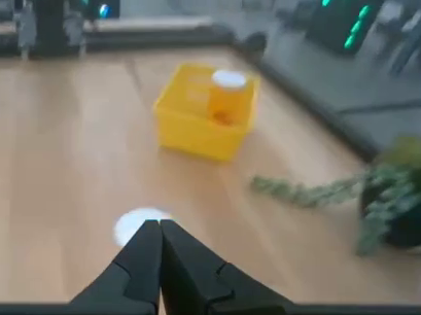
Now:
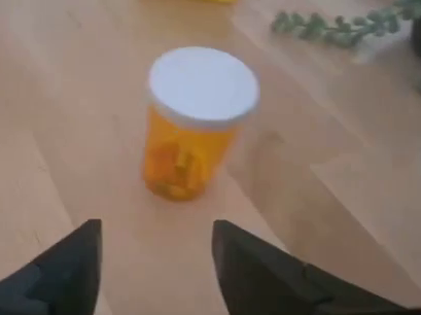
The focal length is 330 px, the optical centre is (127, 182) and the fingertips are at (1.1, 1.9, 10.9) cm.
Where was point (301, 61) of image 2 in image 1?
[264, 214]
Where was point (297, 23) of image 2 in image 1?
[267, 185]
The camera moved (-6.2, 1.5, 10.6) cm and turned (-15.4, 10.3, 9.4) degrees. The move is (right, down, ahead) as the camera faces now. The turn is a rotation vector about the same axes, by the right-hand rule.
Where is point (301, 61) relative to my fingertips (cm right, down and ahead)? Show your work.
In image 1: (264, 214)
Lens distortion: small
Without the rotation = (264, 214) rotated by (15.4, -10.3, -9.4) degrees = (196, 108)
Shift in x = 196 - 301 = -105 px
Pixels from centre = 196 - 127 = 69 px
Depth = (focal length * move right - pixels from centre * move ahead) / shift = (330 * (-6.2) - 69 * 10.6) / (-105) = (-2046 - 731.4) / (-105) = -2777.4 / (-105) = 26.5 cm
Right of the camera: about 14.1 cm
Down from the camera: about -9.9 cm
Offset = (right, down, depth) - fingertips = (14.1, -9.9, 26.5) - (1.1, 1.9, 10.9) = (13.0, -11.8, 15.6) cm
Would closing now pinch that exact spot? no
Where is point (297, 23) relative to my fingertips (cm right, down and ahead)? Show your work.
In image 1: (267, 185)
Lens distortion: small
Without the rotation = (267, 185) rotated by (15.4, -10.3, -9.4) degrees = (197, 79)
Shift in x = 197 - 297 = -100 px
Pixels from centre = 197 - 127 = 70 px
Depth = (focal length * move right - pixels from centre * move ahead) / shift = (330 * (-6.2) - 70 * 10.6) / (-100) = (-2046 - 742) / (-100) = -2788 / (-100) = 27.9 cm
Right of the camera: about 14.7 cm
Down from the camera: about -13.7 cm
Offset = (right, down, depth) - fingertips = (14.7, -13.7, 27.9) - (1.1, 1.9, 10.9) = (13.6, -15.6, 17.0) cm
Would closing now pinch that exact spot? no
